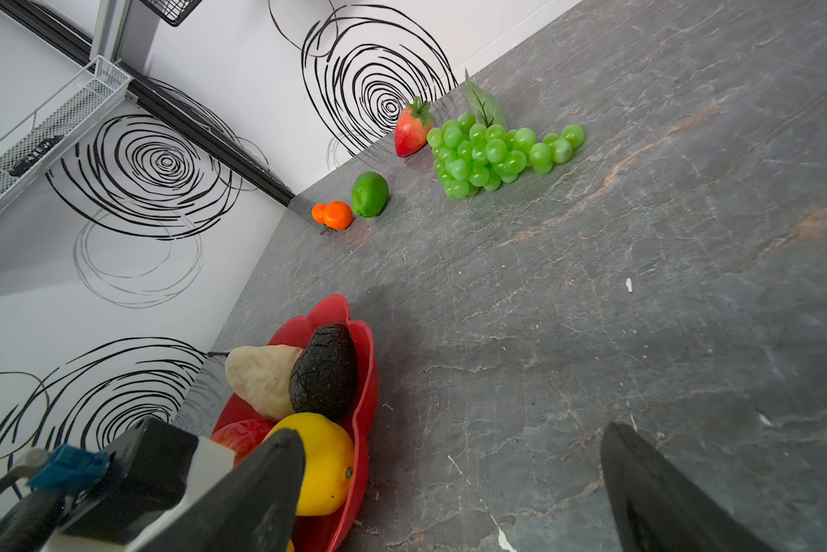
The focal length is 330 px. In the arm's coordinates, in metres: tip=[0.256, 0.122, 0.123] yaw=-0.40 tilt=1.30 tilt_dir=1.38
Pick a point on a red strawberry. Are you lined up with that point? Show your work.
Red strawberry: pixel (413, 124)
Where the gripper would land if lowered vertically: (595, 501)
Offset right in the picture ≈ -0.109 m
Offset up in the picture ≈ 0.417 m
Picture right, in the arm's axes = (cos(yaw), sin(yaw)) = (cos(-0.40), sin(-0.40)) = (0.921, -0.389)
Picture up, in the arm's axes = (-sin(yaw), cos(yaw)) = (0.389, 0.921)
Move = offset right · picture right + offset up · picture up = -0.109 · (0.921, -0.389) + 0.417 · (0.389, 0.921) = (0.062, 0.426) m
Goal = tip + move = (0.256, 0.122) + (0.062, 0.426) = (0.318, 0.548) m
Distance to move = √(0.062² + 0.426²) = 0.430 m
Lined up (within 0.02 m)? 0.430 ≥ 0.02, so no
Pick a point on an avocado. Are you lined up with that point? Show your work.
Avocado: pixel (324, 381)
Where the gripper would land if lowered vertically: (595, 501)
Offset right in the picture ≈ -0.183 m
Offset up in the picture ≈ 0.092 m
Picture right, in the arm's axes = (cos(yaw), sin(yaw)) = (cos(-0.40), sin(-0.40)) = (0.921, -0.389)
Picture up, in the arm's axes = (-sin(yaw), cos(yaw)) = (0.389, 0.921)
Move = offset right · picture right + offset up · picture up = -0.183 · (0.921, -0.389) + 0.092 · (0.389, 0.921) = (-0.133, 0.156) m
Goal = tip + move = (0.256, 0.122) + (-0.133, 0.156) = (0.123, 0.278) m
Distance to move = √((-0.133)² + 0.156²) = 0.205 m
Lined up (within 0.02 m)? 0.205 ≥ 0.02, so no
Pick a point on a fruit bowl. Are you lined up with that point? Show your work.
Fruit bowl: pixel (317, 532)
Where the gripper would land if lowered vertically: (595, 501)
Offset right in the picture ≈ -0.201 m
Offset up in the picture ≈ 0.002 m
Picture right, in the arm's axes = (cos(yaw), sin(yaw)) = (cos(-0.40), sin(-0.40)) = (0.921, -0.389)
Picture up, in the arm's axes = (-sin(yaw), cos(yaw)) = (0.389, 0.921)
Move = offset right · picture right + offset up · picture up = -0.201 · (0.921, -0.389) + 0.002 · (0.389, 0.921) = (-0.184, 0.080) m
Goal = tip + move = (0.256, 0.122) + (-0.184, 0.080) = (0.072, 0.202) m
Distance to move = √((-0.184)² + 0.080²) = 0.201 m
Lined up (within 0.02 m)? 0.201 ≥ 0.02, so no
